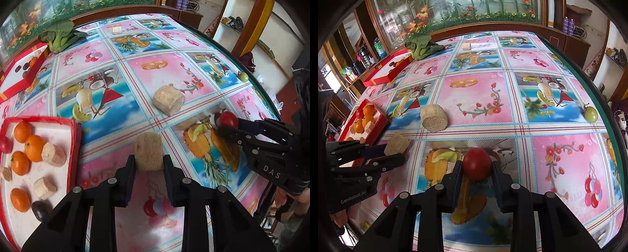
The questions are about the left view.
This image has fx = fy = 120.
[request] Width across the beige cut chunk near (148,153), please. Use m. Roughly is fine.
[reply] about 0.03 meters
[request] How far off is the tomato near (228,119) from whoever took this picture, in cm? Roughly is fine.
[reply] about 13 centimeters
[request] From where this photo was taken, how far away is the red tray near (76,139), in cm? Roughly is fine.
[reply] about 11 centimeters
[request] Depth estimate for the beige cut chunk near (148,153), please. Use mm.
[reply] about 105 millimeters
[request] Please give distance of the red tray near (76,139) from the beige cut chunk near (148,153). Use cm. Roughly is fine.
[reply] about 8 centimeters
